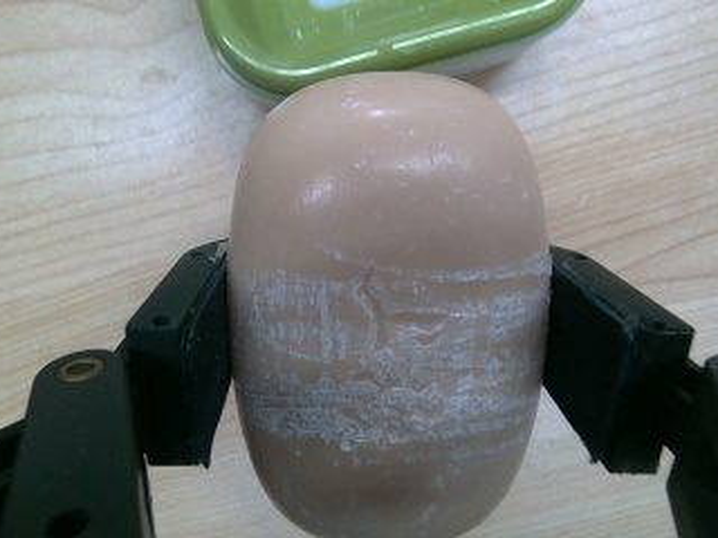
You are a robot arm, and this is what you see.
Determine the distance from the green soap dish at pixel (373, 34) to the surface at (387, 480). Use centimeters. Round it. 9 cm
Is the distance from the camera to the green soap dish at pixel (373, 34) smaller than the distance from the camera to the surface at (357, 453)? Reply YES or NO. NO
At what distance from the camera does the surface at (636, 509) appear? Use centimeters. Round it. 17 cm
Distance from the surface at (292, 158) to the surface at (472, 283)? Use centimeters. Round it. 3 cm
